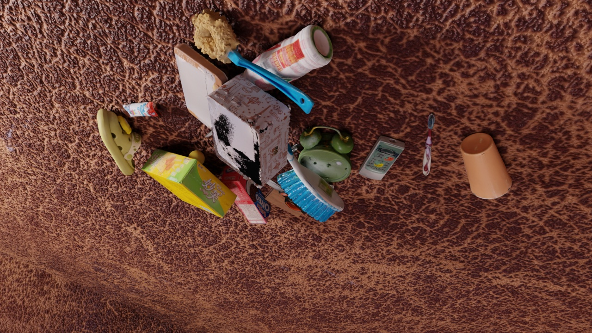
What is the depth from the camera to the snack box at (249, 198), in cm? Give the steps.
Opposite edges: (225, 168), (267, 222)
Real size across the line of sight ≈ 18.2 cm
Size in the image = √((267 − 225)² + (222 − 168)²) = 68 px
Focal length ≈ 420 px
Distance from the camera = focal length × real size ÷ size in the image = 420 × 18.2 ÷ 68 = 112.4 cm
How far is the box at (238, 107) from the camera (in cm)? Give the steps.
Opposite edges: (175, 46), (266, 183)
Real size across the line of sight ≈ 30.8 cm
Size in the image = √((266 − 175)² + (183 − 46)²) = 164 px
Distance from the camera = focal length × real size ÷ size in the image = 420 × 30.8 ÷ 164 = 78.9 cm
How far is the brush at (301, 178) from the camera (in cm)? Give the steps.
Opposite edges: (287, 152), (343, 208)
Real size across the line of sight ≈ 16.8 cm
Size in the image = √((343 − 287)² + (208 − 152)²) = 79 px
Distance from the camera = focal length × real size ÷ size in the image = 420 × 16.8 ÷ 79 = 89.3 cm
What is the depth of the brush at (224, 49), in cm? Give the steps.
Opposite edges: (200, 13), (306, 113)
Real size across the line of sight ≈ 24.3 cm
Size in the image = √((306 − 200)² + (113 − 13)²) = 146 px
Distance from the camera = focal length × real size ÷ size in the image = 420 × 24.3 ÷ 146 = 69.9 cm
